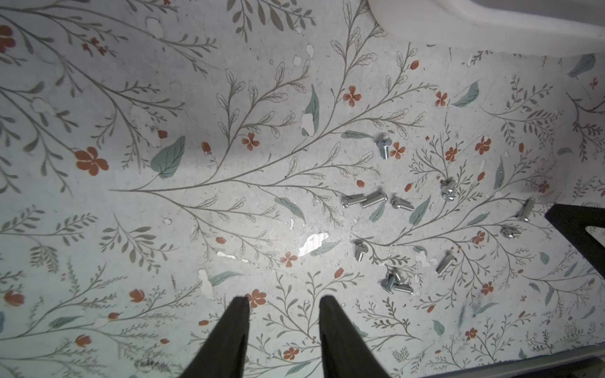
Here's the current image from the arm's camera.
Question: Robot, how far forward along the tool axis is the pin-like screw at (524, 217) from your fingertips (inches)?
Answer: About 5 in.

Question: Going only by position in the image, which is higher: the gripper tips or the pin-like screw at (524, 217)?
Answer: The pin-like screw at (524, 217).

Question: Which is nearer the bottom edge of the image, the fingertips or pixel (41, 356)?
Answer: Pixel (41, 356).

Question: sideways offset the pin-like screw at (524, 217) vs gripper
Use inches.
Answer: Right 10 in.

